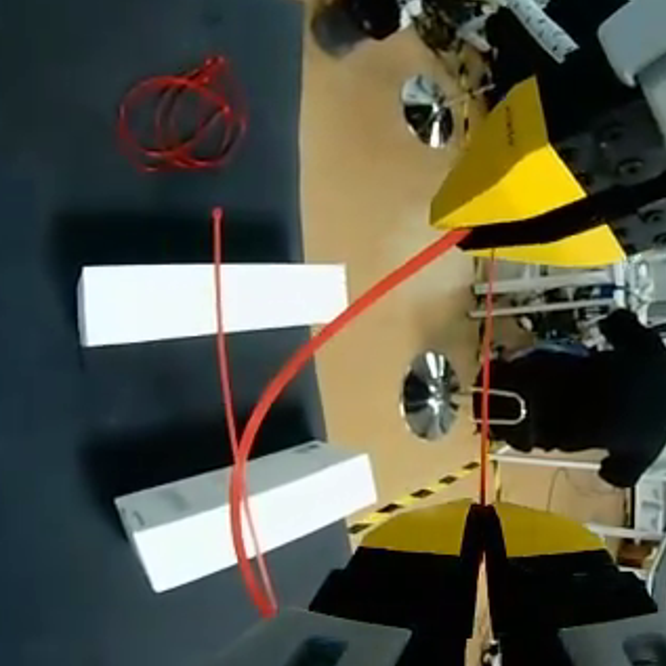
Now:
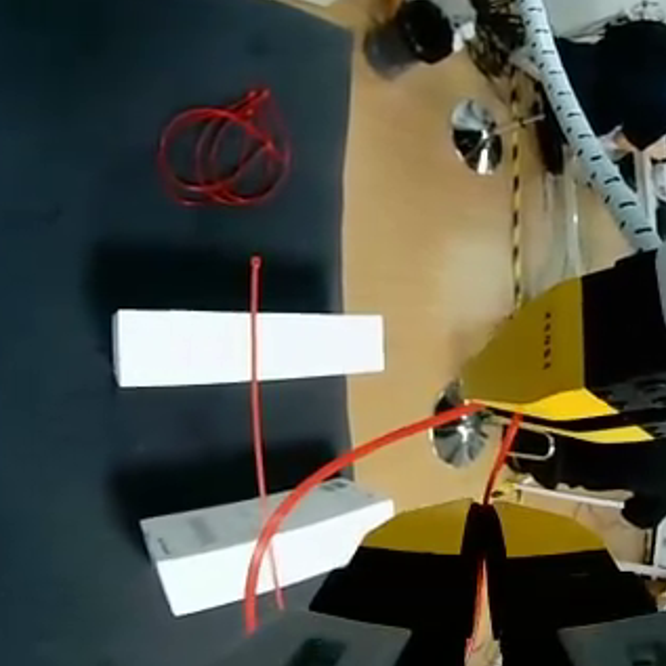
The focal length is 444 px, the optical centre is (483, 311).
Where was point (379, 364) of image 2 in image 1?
[342, 309]
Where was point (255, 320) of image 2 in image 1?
[219, 271]
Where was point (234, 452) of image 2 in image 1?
[205, 418]
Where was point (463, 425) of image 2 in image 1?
[433, 398]
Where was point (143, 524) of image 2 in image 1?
[118, 501]
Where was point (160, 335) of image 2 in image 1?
[126, 287]
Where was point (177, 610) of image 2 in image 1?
[157, 586]
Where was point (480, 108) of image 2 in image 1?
[429, 82]
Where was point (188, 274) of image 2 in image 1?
[150, 238]
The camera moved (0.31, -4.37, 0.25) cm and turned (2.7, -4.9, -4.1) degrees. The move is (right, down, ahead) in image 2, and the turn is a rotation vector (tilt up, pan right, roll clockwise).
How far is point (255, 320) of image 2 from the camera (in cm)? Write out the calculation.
Same point in image 1: (219, 271)
Lens distortion: too large to triangulate
Depth ≈ 36.0 cm
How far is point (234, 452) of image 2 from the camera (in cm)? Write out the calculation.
Same point in image 1: (205, 418)
Lens distortion: too large to triangulate
Depth ≈ 42.9 cm
